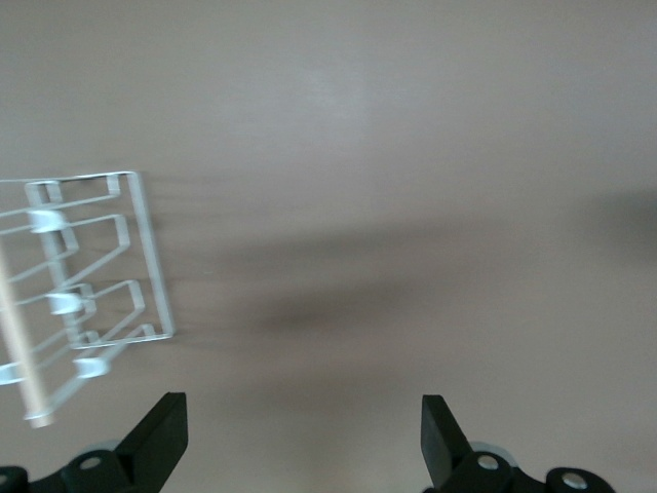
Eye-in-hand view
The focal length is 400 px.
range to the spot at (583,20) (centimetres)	46.6
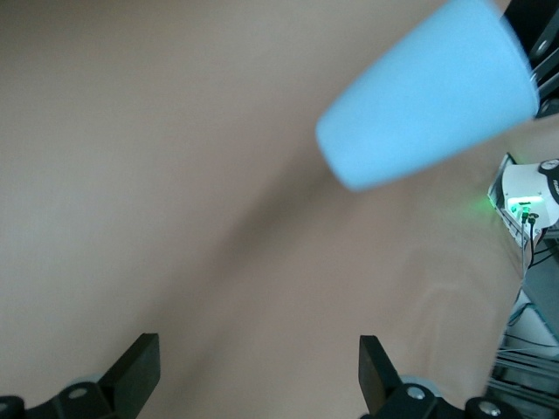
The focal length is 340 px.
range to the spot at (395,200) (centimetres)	72.8
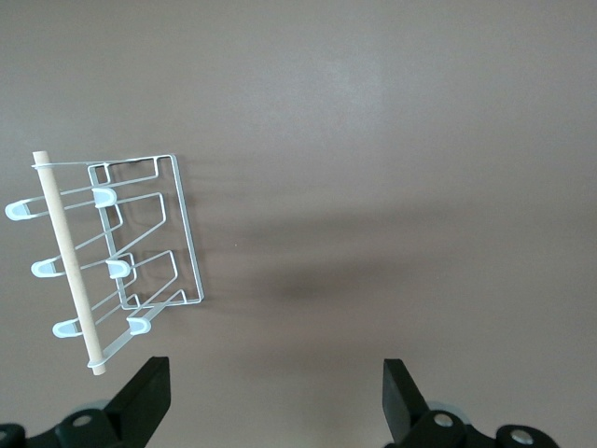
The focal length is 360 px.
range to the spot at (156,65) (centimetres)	49.1
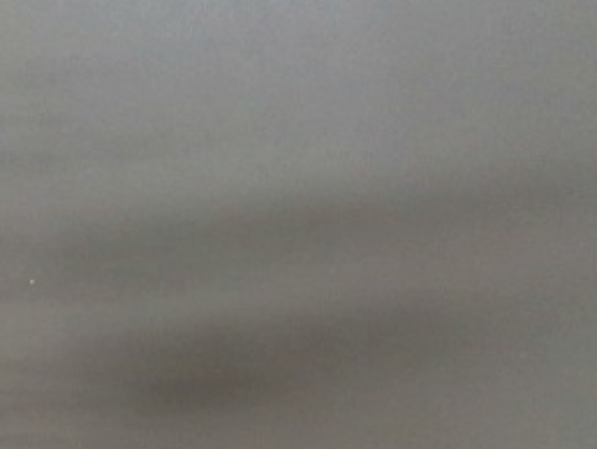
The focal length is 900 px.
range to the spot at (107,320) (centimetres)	54.0
